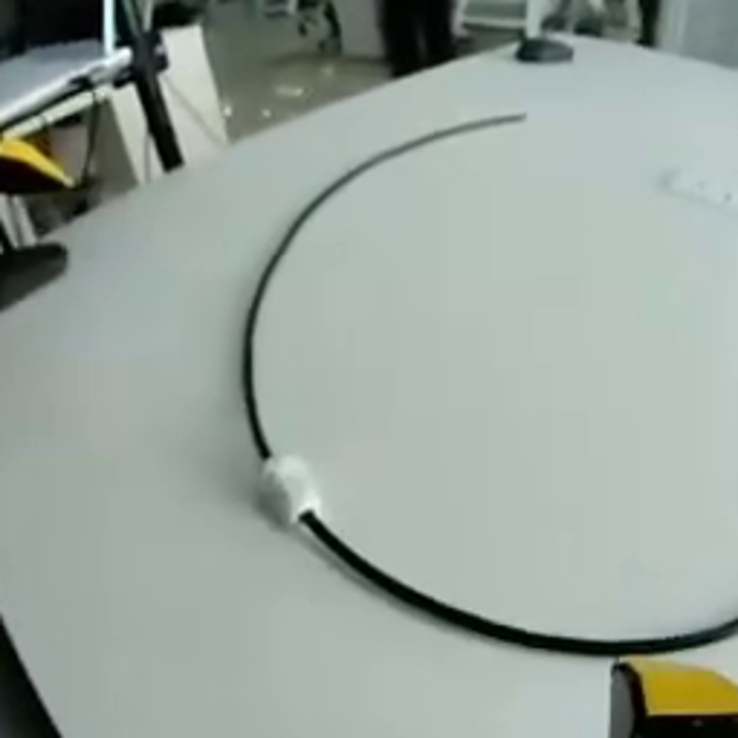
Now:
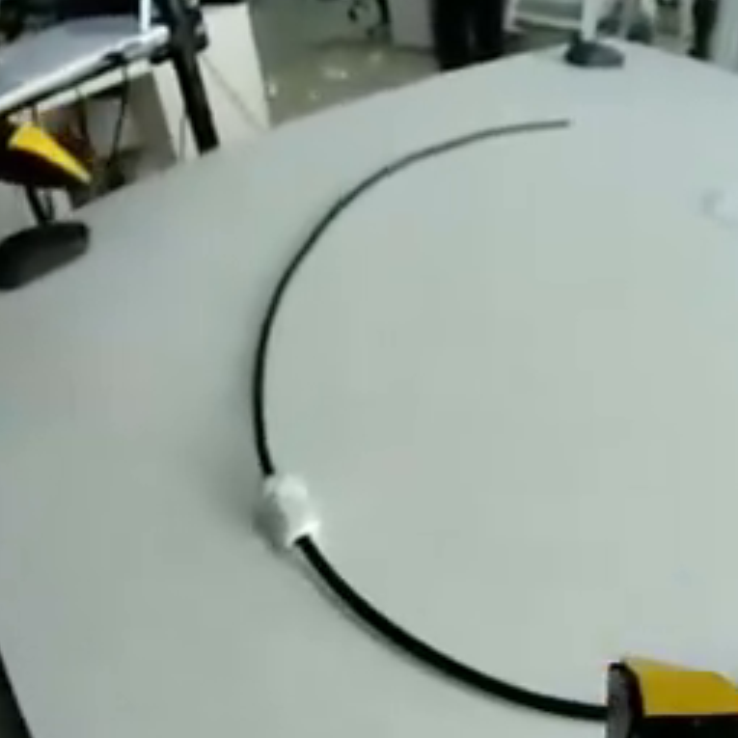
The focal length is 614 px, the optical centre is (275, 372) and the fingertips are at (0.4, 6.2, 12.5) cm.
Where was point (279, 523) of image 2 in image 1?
[282, 502]
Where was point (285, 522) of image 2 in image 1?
[287, 500]
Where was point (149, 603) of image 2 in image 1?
[161, 590]
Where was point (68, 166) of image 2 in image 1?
[55, 174]
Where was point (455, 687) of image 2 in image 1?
[463, 640]
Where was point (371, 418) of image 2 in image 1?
[359, 400]
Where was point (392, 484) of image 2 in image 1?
[384, 459]
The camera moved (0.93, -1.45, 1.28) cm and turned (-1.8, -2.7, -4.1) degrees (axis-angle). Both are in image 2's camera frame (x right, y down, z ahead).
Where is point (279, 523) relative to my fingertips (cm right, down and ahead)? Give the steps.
Match in image 1: (282, 502)
Lens distortion: small
Without the rotation = (282, 502) rotated by (1.8, 2.7, 4.1) degrees = (302, 483)
Parallax in y = 483 − 523 = -40 px
Pixels from centre = 483 − 372 = 111 px
Depth = (focal length × move down − pixels from centre × move ahead) ÷ parallax = (614 × (-1.45) − 111 × 1.28) ÷ (-40) = (-890.3 − 142.08) ÷ (-40) = -1032.38 ÷ (-40) = 25.8 cm
Right of the camera ≈ 0.2 cm
Down from the camera ≈ 6.5 cm
From the fingertips = (right, down, depth) − fingertips = (0.2, 6.5, 25.8) − (0.4, 6.2, 12.5) = (-0.2, 0.3, 13.3) cm
Between the fingers? no
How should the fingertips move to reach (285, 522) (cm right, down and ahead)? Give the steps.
Match in image 1: (287, 500)
Lens distortion: small
Without the rotation = (287, 500) rotated by (1.8, 2.7, 4.1) degrees = (307, 482)
Parallax in y = 482 − 522 = -40 px
Pixels from centre = 482 − 372 = 110 px
Depth = (focal length × move down − pixels from centre × move ahead) ÷ parallax = (614 × (-1.45) − 110 × 1.28) ÷ (-40) = (-890.3 − 140.8) ÷ (-40) = -1031.1 ÷ (-40) = 25.8 cm
Right of the camera = (x − centre x) × depth ÷ focal length = (285 − 275) × 25.8 ÷ 614 = 0.4 cm
Down from the camera = (y − centre y) × depth ÷ focal length = (522 − 372) × 25.8 ÷ 614 = 6.3 cm
From the fingertips = (right, down, depth) − fingertips = (0.4, 6.3, 25.8) − (0.4, 6.2, 12.5) = (0.0, 0.1, 13.3) cm
Between the fingers? no
